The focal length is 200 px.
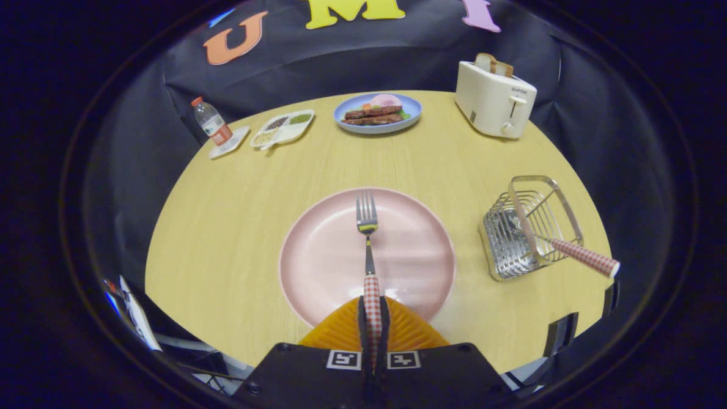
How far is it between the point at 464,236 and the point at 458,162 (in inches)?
6.44

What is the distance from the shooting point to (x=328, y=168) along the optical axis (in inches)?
13.33

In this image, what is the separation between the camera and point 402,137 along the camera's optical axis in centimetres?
37.1

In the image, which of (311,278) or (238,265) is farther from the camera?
(238,265)

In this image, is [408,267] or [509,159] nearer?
[408,267]

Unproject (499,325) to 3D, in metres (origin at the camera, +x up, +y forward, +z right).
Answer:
(-0.157, 0.138, 0.152)

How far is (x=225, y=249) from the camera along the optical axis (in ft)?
0.845

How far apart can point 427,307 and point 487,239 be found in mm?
119

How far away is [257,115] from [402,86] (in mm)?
544

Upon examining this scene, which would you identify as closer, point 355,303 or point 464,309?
point 355,303

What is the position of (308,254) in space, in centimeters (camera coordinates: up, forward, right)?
(-7.0, 23.4, -7.0)

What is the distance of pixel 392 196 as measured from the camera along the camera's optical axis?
0.251 metres

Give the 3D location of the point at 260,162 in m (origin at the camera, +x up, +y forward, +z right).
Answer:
(0.110, 0.387, -0.231)

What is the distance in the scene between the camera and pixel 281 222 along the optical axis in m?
0.277

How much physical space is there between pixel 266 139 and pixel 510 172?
20.84 inches

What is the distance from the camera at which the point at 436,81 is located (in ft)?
1.821

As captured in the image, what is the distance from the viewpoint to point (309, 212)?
0.250m

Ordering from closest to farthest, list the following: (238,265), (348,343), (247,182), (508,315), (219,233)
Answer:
(348,343) → (508,315) → (238,265) → (219,233) → (247,182)

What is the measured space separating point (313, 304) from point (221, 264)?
0.605 ft

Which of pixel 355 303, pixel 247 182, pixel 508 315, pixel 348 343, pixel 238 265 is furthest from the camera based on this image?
pixel 247 182

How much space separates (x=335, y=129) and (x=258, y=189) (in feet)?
0.744

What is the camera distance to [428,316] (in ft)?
0.518

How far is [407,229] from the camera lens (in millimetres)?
238
